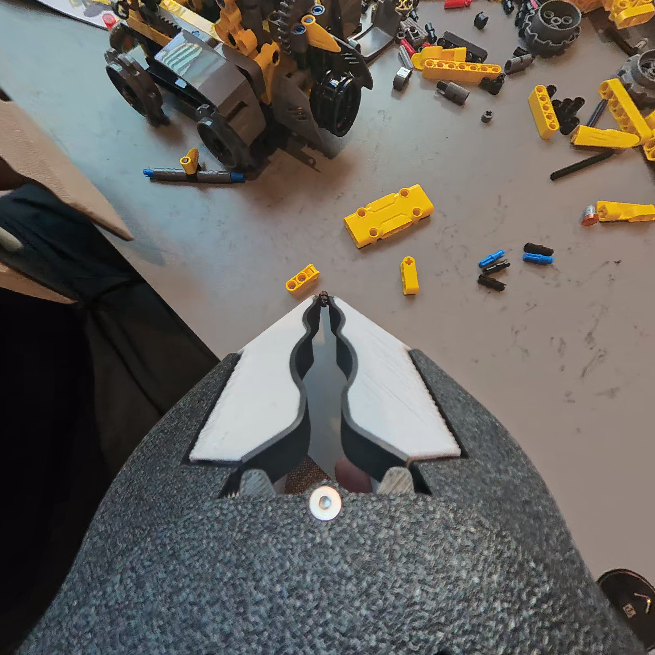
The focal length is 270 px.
What depth does the camera see the grey table located at 496,354 at?

16.8cm.

Kindly provide the distance between the point at 86,423 and the point at 572,417.

Roughly 37.6cm in a straight line.

Is the flat brick located at 389,215 at less than 9cm from the camera?

No

How far is the grey table located at 496,354 away from the flat brick located at 389,215?

About 11.1cm, straight-line.

At what distance from the camera does the small yellow link located at 302,278 appear?

The camera is 18.0cm from the small yellow link located at 302,278.

Compare the depth of the toy car located at 241,70 and the point at 520,64; which is closer to the camera?

It looks like the toy car located at 241,70 is nearer.

